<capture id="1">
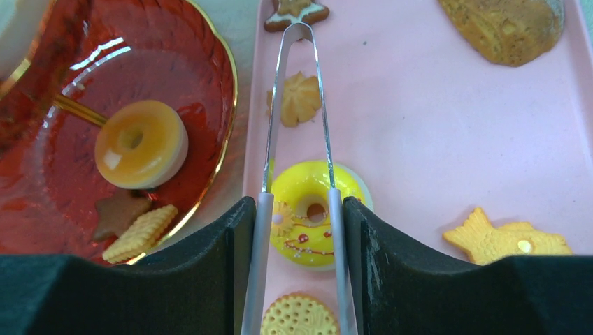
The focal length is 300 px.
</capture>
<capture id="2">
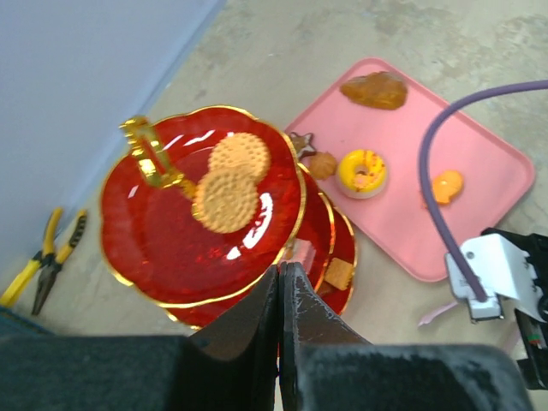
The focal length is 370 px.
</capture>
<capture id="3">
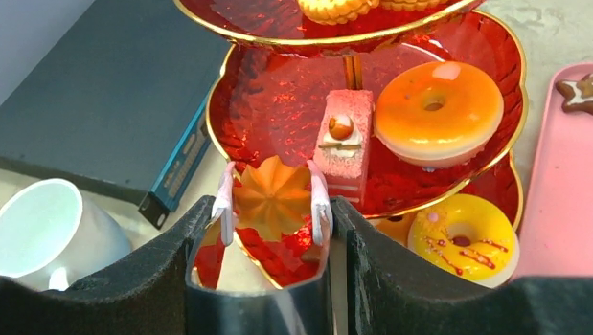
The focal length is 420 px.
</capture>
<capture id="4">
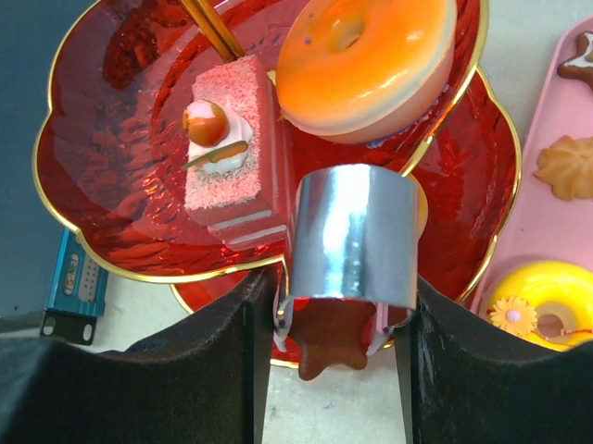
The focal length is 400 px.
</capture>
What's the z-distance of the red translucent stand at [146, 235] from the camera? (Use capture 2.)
roughly 11.3 inches

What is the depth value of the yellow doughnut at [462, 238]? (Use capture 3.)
roughly 11.1 inches

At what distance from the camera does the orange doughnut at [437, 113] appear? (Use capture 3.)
roughly 9.2 inches

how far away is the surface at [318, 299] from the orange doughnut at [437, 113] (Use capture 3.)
roughly 6.3 inches

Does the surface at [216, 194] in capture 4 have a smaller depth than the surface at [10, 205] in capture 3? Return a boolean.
true

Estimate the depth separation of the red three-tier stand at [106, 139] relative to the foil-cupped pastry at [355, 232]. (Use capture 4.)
roughly 3.9 inches

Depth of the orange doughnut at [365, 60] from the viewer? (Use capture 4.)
roughly 5.2 inches

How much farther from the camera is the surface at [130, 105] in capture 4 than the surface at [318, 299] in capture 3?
3.9 inches

